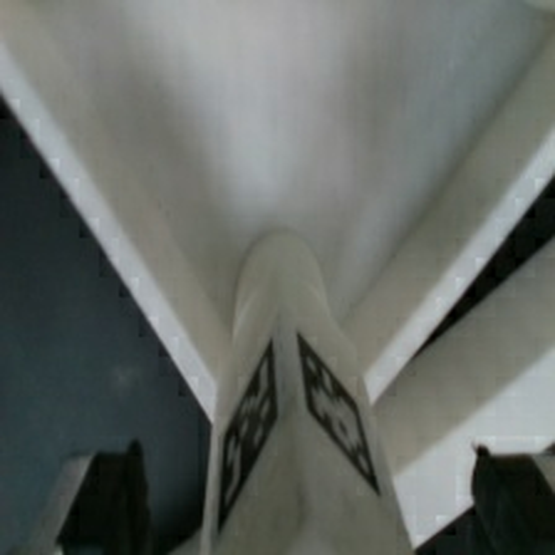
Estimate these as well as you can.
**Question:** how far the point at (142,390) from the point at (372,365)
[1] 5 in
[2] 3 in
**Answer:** [2]

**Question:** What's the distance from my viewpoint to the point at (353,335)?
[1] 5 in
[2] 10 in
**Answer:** [1]

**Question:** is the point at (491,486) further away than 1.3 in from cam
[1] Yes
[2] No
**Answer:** [1]

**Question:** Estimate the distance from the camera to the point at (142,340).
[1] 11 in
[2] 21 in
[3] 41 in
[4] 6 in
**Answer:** [4]

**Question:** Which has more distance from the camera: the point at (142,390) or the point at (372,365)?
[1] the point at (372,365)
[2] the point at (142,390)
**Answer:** [2]

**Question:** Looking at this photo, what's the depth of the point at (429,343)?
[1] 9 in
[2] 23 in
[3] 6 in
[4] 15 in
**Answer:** [3]

